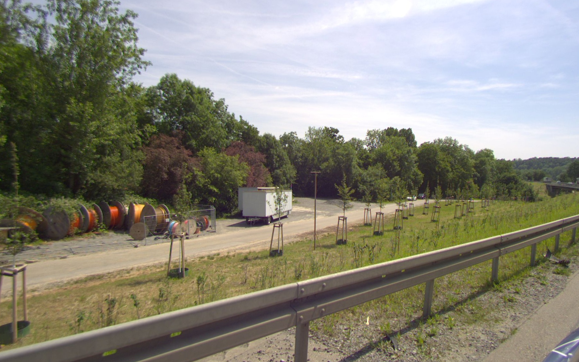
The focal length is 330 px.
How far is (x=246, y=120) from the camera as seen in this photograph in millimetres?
56799

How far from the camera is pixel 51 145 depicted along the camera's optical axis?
26.8 meters

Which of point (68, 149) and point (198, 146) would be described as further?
point (198, 146)

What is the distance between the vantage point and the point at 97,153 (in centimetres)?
3038

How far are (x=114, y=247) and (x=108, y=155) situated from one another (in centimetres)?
1250

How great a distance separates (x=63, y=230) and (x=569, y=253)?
27715 mm

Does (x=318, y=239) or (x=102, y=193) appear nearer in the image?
(x=318, y=239)

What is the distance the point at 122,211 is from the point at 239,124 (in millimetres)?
30651

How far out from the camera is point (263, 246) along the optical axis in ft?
76.9

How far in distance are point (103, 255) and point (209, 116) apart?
96.3ft

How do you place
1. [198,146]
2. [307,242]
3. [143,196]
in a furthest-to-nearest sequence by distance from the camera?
[198,146] → [143,196] → [307,242]

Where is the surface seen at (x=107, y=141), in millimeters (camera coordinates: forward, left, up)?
(28027, 15109, 3140)

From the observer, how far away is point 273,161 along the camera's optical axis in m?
62.8

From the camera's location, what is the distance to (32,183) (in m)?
26.3

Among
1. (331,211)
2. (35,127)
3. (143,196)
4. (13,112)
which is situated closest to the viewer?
(13,112)

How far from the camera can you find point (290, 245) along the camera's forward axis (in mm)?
22141

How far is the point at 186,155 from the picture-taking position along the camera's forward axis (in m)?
37.8

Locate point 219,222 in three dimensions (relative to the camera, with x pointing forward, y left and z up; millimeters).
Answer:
(35239, 7358, -4177)

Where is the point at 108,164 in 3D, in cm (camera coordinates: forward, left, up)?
(2935, 1571, 134)

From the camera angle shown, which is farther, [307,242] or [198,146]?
[198,146]

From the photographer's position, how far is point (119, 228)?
28.2 metres

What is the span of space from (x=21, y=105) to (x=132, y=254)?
23.7 meters

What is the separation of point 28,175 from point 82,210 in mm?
5814
